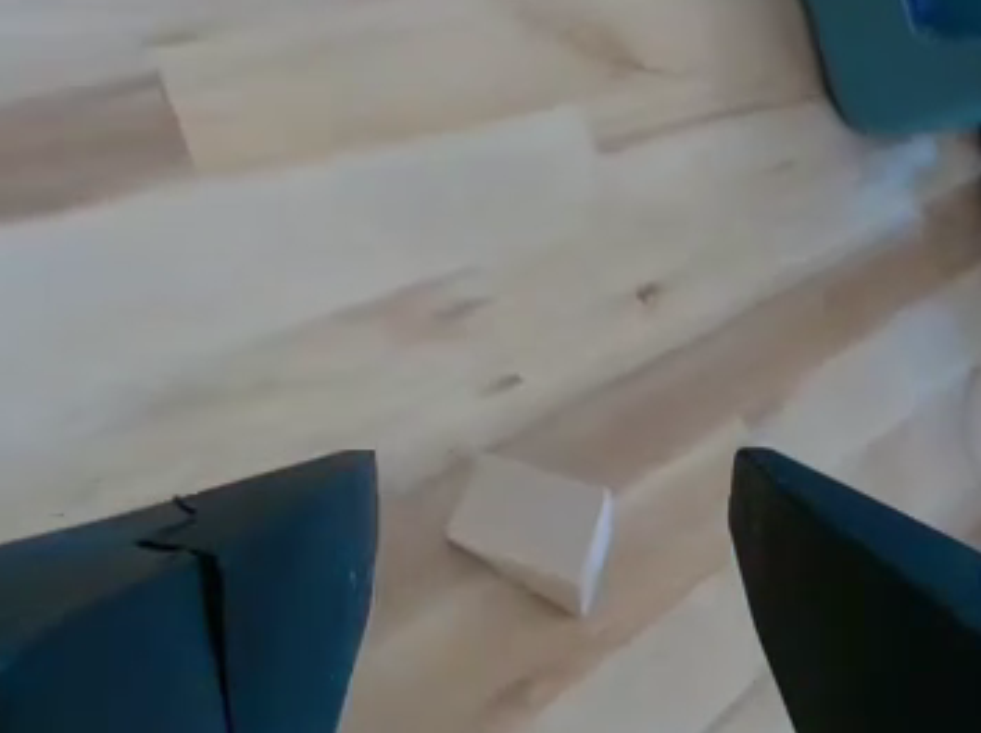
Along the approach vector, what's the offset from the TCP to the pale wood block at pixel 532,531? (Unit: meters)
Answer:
approx. 0.125 m
